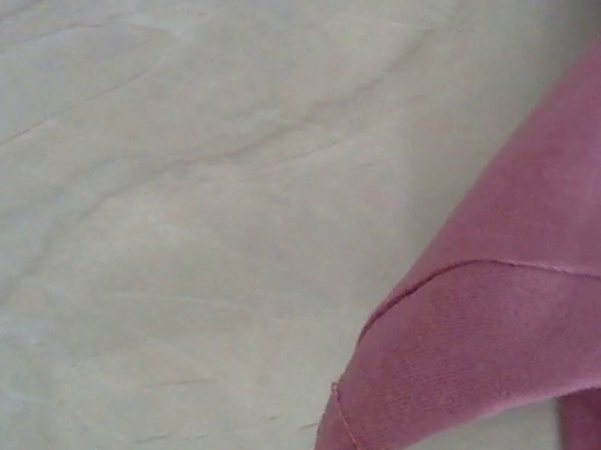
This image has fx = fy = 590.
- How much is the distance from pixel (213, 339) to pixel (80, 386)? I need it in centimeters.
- 4.5 centimeters
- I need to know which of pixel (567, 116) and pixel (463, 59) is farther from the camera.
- pixel (463, 59)
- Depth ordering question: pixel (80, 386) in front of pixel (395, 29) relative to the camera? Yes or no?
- yes
